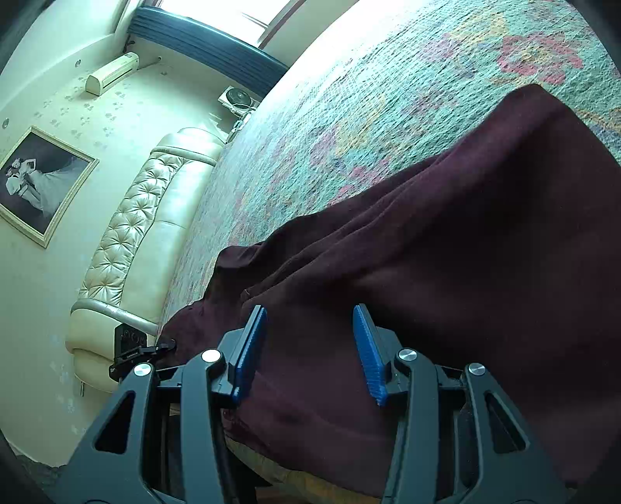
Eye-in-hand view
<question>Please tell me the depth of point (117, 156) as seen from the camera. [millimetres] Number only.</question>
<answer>1335</answer>
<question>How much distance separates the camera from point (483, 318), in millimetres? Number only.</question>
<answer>67</answer>
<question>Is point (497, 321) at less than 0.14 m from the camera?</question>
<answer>Yes.</answer>
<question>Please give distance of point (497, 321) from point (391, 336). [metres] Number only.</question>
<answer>0.042</answer>
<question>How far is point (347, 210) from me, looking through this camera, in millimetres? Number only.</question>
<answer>140</answer>
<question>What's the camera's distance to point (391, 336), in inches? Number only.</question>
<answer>3.4</answer>
